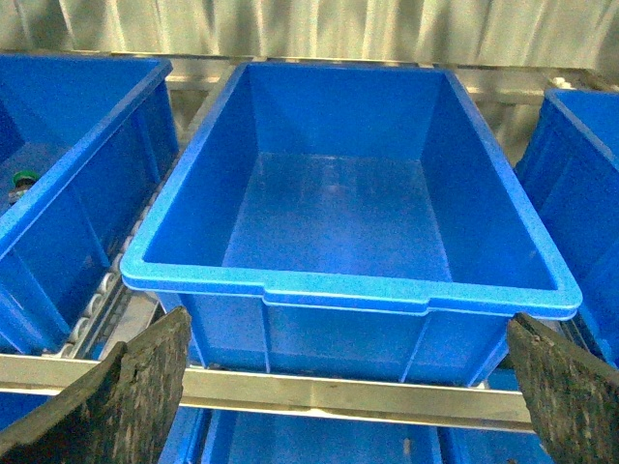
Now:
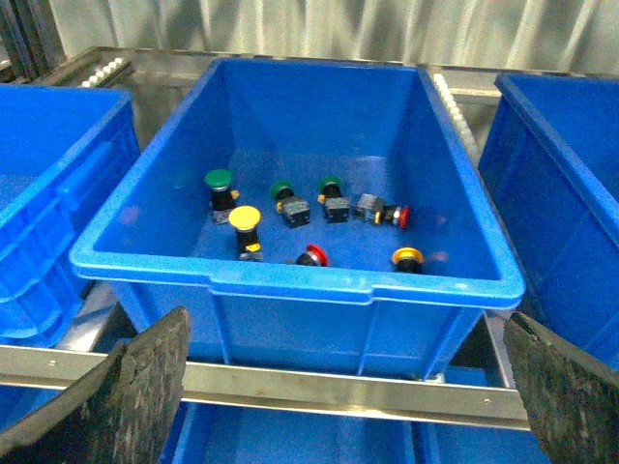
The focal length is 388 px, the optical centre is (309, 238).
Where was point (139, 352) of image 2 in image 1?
on the gripper
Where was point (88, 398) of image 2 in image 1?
on the gripper
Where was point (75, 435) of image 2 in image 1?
on the gripper
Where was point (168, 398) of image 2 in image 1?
on the gripper
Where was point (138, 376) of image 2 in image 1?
on the gripper
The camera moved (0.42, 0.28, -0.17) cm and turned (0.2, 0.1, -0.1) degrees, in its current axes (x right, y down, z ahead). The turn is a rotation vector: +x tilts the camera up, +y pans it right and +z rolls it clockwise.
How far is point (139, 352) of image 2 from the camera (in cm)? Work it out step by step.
Match in image 1: it moves with the camera, so can't triangulate
Depth ≈ 7.9 cm
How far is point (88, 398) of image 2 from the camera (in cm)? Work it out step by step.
Match in image 1: it moves with the camera, so can't triangulate
Depth ≈ 6.6 cm
